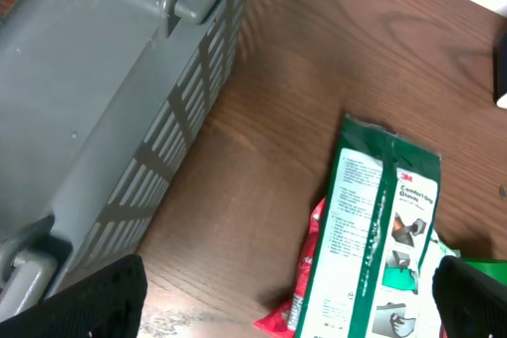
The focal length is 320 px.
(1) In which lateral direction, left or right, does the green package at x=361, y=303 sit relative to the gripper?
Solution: right
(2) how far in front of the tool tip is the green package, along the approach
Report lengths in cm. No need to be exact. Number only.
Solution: 16
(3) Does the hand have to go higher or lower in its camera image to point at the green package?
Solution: down
